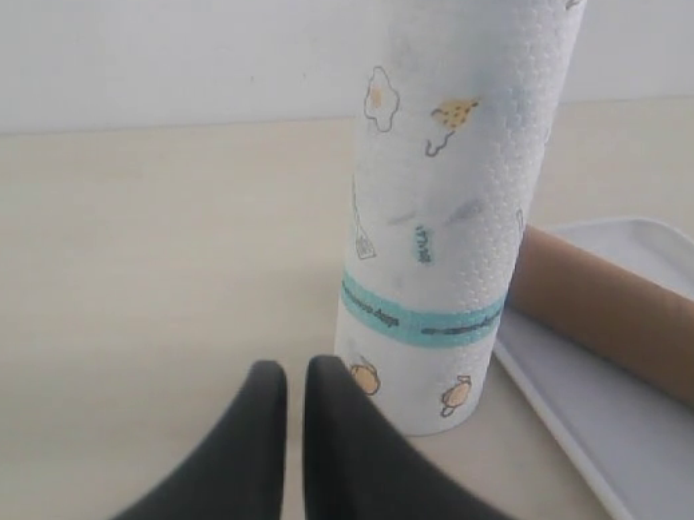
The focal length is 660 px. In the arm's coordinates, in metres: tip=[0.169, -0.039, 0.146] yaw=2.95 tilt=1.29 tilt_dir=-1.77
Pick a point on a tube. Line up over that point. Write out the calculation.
Tube: at (621, 318)
Going straight down, the gripper lands: below the image
Error right in the image ≈ 0.180 m
Error up in the image ≈ 0.192 m
Image right, in the arm's axes = (cos(yaw), sin(yaw)) = (cos(2.95), sin(2.95)) = (-0.982, 0.190)
Image up, in the arm's axes = (-sin(yaw), cos(yaw)) = (-0.190, -0.982)
Move = error right · image right + error up · image up = 0.180 · (-0.982, 0.190) + 0.192 · (-0.190, -0.982) = (-0.213, -0.154) m
New position = tip + move = (0.169, -0.039) + (-0.213, -0.154) = (-0.044, -0.193) m
Length of the move = √((-0.213)² + (-0.154)²) = 0.263 m
Lined up to begin with (within 0.02 m)? 0.263 ≥ 0.02, so no
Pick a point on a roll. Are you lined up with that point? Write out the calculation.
Roll: at (451, 195)
Going straight down, the gripper lands: below the image
Error right in the image ≈ 0.062 m
Error up in the image ≈ 0.151 m
Image right, in the arm's axes = (cos(yaw), sin(yaw)) = (cos(2.95), sin(2.95)) = (-0.982, 0.190)
Image up, in the arm's axes = (-sin(yaw), cos(yaw)) = (-0.190, -0.982)
Move = error right · image right + error up · image up = 0.062 · (-0.982, 0.190) + 0.151 · (-0.190, -0.982) = (-0.090, -0.137) m
New position = tip + move = (0.169, -0.039) + (-0.090, -0.137) = (0.079, -0.176) m
Length of the move = √((-0.090)² + (-0.137)²) = 0.164 m
Lined up (within 0.02 m)? 0.164 ≥ 0.02, so no
